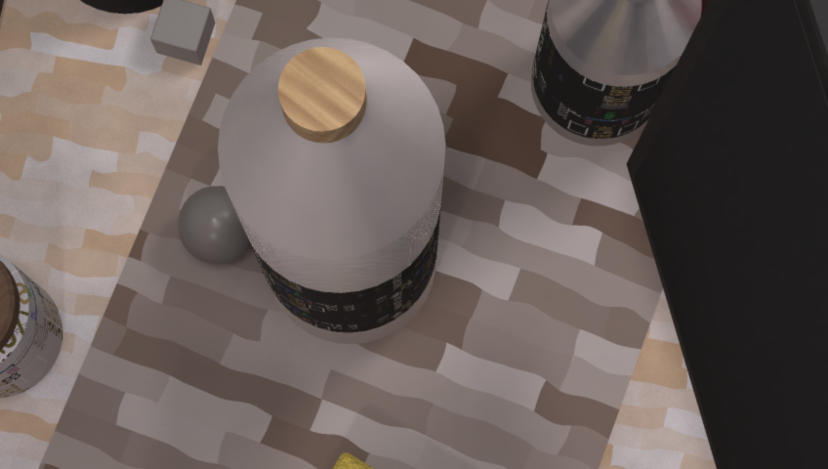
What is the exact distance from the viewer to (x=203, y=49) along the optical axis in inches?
36.07

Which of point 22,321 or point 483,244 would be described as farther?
point 483,244

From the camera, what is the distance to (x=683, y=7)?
2.551 ft

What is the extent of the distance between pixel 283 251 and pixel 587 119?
0.246m

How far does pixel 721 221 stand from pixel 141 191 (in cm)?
38.0

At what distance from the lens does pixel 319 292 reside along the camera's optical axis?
743 millimetres

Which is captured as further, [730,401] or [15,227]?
[15,227]

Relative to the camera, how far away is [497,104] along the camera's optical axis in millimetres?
917

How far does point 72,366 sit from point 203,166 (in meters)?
0.123

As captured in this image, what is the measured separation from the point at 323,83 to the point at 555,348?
0.332 metres

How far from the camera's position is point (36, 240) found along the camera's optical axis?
904 mm

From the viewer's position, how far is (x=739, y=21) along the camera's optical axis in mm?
535

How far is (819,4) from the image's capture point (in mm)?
467

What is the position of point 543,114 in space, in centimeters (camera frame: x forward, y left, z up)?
(91.0, -6.8, 6.2)

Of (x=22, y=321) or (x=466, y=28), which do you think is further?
(x=466, y=28)

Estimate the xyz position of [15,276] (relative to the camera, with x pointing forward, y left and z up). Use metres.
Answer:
(0.809, 0.185, -0.019)

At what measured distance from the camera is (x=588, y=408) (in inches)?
34.85
